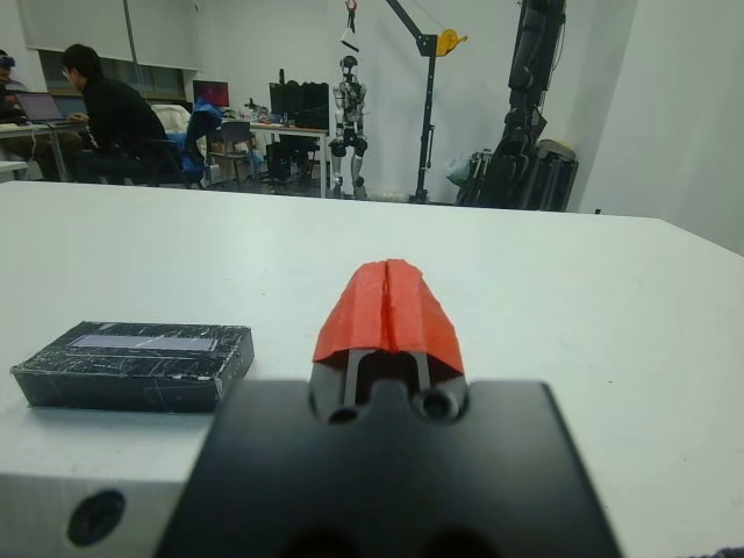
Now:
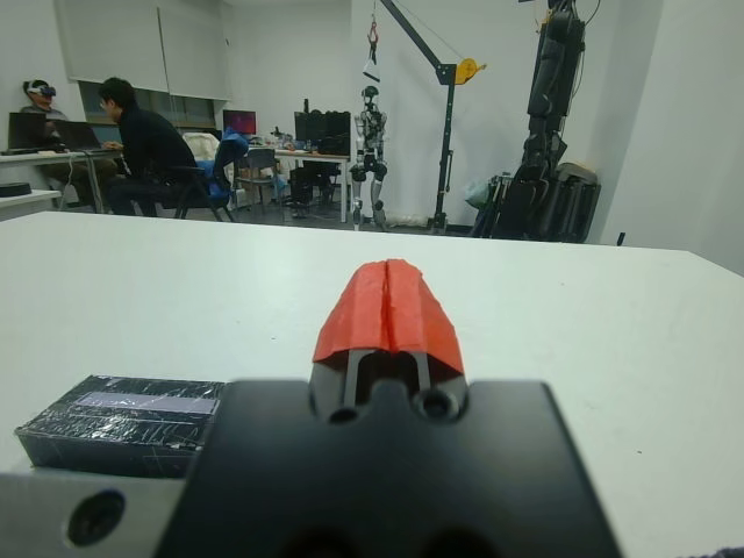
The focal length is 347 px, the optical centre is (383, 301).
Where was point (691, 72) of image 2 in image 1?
[667, 48]
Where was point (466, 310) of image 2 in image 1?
[450, 270]
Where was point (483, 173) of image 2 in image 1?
[464, 150]
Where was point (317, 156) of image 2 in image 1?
[295, 130]
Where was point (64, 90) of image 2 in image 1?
[23, 59]
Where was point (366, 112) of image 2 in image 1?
[345, 83]
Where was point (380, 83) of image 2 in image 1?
[359, 53]
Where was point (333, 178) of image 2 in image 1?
[311, 154]
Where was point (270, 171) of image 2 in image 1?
[245, 146]
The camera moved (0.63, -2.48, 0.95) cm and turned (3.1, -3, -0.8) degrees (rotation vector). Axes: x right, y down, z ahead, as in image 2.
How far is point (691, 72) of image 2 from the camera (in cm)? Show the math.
Same point in image 1: (667, 48)
Lens distortion: too large to triangulate
Estimated depth ≈ 200.1 cm
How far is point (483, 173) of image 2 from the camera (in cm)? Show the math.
Same point in image 1: (464, 150)
Lens distortion: small
Without the rotation = (464, 150) rotated by (-3.1, 3, 0.8) degrees = (483, 171)
Parallax in y = 171 - 173 = -2 px, too small to triangulate
Estimated depth ≈ 304.0 cm
